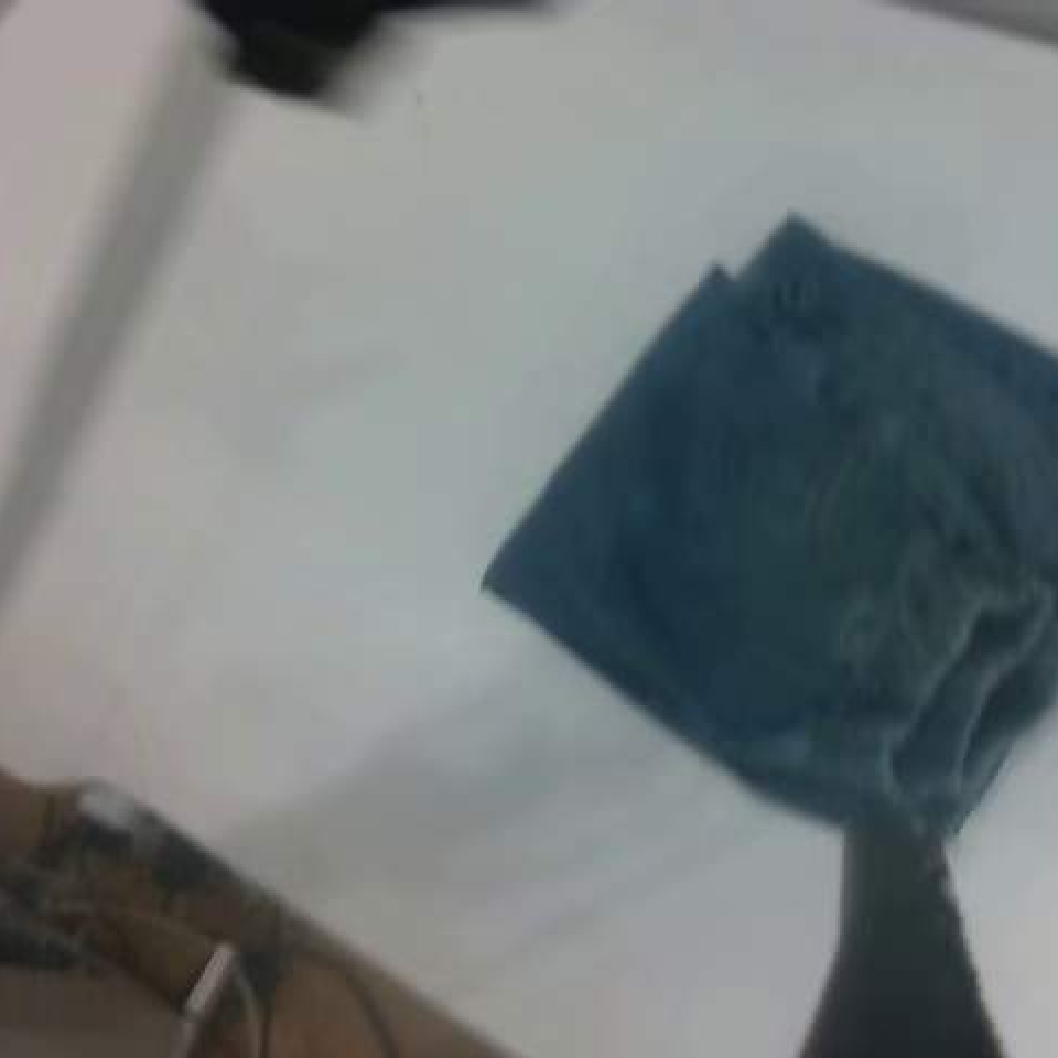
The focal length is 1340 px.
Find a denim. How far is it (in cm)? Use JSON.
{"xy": [823, 538], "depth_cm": 61.0}
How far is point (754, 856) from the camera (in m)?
0.59
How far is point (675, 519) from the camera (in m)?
0.64
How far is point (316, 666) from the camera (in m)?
0.69
